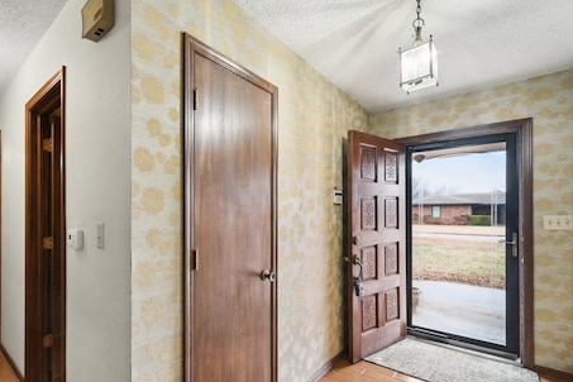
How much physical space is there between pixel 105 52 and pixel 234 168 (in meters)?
0.79

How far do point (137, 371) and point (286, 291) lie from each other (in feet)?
3.67

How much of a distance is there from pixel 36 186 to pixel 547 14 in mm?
3408

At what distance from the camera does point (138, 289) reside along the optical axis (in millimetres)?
1120

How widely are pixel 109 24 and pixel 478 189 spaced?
3600 mm

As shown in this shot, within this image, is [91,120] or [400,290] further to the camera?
[400,290]

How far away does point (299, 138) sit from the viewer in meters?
2.29

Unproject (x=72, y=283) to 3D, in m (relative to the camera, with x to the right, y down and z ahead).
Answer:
(-1.13, 0.49, 1.44)

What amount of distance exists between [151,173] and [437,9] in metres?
1.87

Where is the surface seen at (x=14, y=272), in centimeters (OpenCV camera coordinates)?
(-214, 64, 208)

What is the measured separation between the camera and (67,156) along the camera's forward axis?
1504 mm

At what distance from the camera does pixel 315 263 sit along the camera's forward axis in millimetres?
2413

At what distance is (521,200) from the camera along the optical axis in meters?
2.94

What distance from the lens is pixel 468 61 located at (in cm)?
264

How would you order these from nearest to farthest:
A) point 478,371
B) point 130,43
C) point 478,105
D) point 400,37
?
point 130,43
point 400,37
point 478,371
point 478,105

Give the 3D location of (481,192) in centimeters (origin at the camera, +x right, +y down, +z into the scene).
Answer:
(198, 4, 352)

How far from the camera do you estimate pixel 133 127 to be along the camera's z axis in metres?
1.15

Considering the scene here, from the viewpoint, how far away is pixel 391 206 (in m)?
3.25

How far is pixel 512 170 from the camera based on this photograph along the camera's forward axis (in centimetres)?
310

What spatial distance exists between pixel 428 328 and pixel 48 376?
360 cm

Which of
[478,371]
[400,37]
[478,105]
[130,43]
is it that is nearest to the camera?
[130,43]

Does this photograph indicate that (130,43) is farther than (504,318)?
No

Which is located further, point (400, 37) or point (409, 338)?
point (409, 338)
